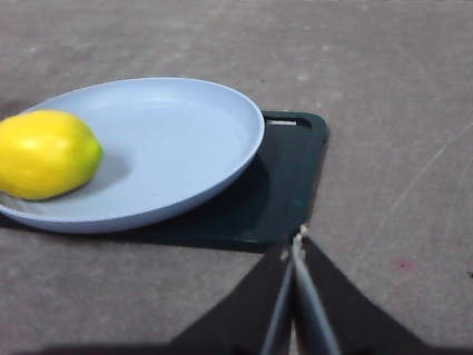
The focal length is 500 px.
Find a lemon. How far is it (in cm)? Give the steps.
Location: (38, 154)
Edges: (26, 114), (53, 196)
Apparent size = √((53 − 26)² + (196 − 114)²) = 86 px
Physical size ≈ 5.6 cm
Depth = focal length × physical size / apparent size = 500 × 5.6 / 86 = 32.6 cm
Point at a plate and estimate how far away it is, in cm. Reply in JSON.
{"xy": [177, 137], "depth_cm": 40.0}
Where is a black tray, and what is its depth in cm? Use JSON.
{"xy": [266, 204], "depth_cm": 33.3}
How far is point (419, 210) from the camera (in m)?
0.33
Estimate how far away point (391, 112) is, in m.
0.44
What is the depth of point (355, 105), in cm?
45.9
